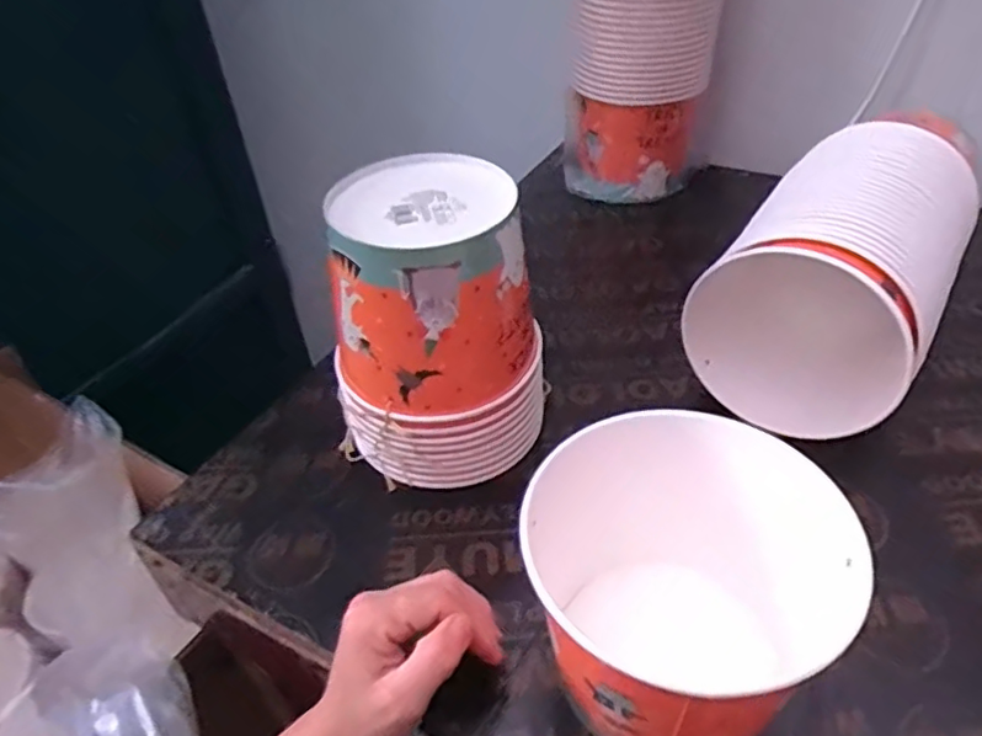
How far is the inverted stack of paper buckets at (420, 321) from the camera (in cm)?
53.1
